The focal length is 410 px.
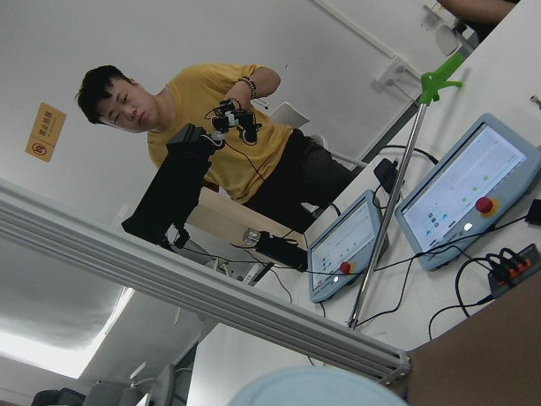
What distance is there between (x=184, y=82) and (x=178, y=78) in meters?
0.030

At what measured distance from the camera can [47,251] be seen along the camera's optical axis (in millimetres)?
488

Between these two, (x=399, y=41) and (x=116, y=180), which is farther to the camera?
(x=116, y=180)

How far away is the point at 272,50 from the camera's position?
2244mm

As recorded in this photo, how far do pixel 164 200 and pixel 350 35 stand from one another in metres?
1.505

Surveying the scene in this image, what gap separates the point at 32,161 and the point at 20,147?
10.7 cm

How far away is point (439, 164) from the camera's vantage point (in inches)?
36.12

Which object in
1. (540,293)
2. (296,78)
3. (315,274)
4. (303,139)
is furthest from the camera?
(296,78)

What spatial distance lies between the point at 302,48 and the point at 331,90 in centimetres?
29.7

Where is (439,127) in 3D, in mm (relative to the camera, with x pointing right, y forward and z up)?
(424, 1027, 190)

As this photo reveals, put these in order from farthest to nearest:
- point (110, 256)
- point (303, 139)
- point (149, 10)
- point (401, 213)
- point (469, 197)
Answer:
point (149, 10)
point (303, 139)
point (401, 213)
point (469, 197)
point (110, 256)

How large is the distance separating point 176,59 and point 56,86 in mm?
749

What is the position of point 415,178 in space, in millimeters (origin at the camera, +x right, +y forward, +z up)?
(360, 1016, 61)

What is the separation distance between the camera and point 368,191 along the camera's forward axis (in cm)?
112.2

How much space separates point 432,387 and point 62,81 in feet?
8.160

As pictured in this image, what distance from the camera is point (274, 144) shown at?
159.4cm

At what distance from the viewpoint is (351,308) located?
3.344 feet

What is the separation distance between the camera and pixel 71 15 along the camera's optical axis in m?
2.157

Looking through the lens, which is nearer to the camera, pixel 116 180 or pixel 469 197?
pixel 469 197

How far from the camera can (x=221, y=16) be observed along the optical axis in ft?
7.035

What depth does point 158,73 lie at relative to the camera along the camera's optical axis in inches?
91.95

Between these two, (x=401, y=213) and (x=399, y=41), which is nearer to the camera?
(x=401, y=213)

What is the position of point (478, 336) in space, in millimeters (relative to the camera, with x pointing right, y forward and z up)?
(293, 573, -188)
